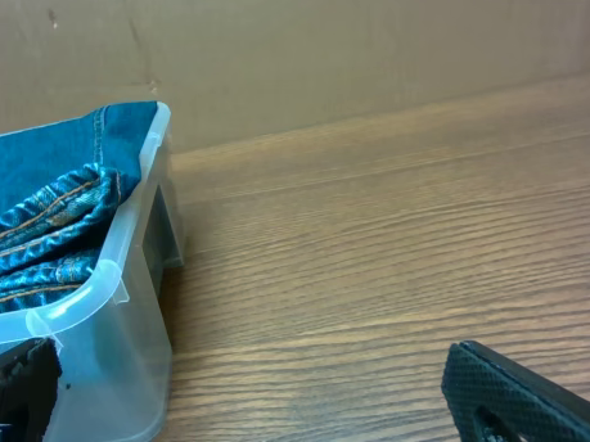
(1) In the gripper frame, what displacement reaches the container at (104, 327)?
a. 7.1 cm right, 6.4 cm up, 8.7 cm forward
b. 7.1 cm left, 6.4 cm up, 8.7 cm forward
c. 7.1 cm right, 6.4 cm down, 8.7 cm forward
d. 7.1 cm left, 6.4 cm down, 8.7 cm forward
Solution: d.
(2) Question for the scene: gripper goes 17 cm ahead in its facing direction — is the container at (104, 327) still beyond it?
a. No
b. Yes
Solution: a.
